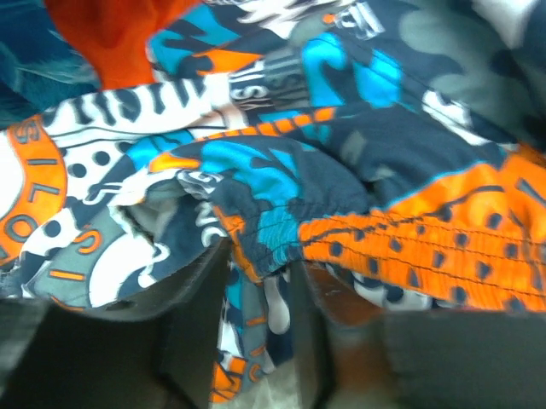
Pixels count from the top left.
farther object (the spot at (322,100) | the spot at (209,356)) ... spot at (322,100)
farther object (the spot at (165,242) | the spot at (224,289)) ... spot at (165,242)
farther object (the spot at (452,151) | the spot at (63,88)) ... spot at (63,88)
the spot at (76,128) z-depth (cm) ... 21.6
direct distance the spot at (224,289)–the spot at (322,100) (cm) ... 11.1
